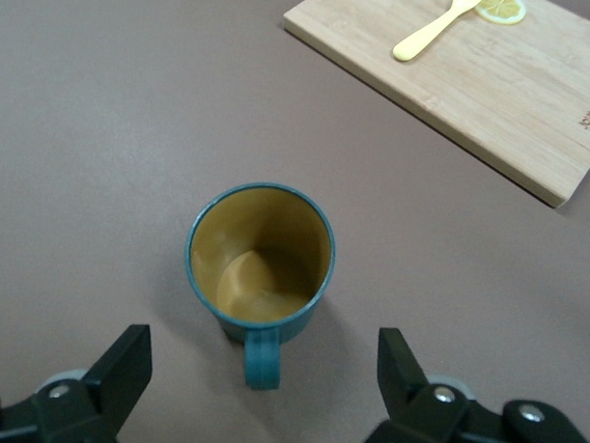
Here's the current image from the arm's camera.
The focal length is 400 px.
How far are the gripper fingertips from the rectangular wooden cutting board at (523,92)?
14.4 inches
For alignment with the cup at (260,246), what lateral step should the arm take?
left: 0.5 inches
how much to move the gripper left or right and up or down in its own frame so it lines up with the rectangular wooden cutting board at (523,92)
right: 9.3 inches; up: 5.7 inches
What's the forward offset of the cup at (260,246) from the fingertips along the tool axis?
6.0 inches
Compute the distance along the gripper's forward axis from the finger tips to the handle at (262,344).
1.6 inches
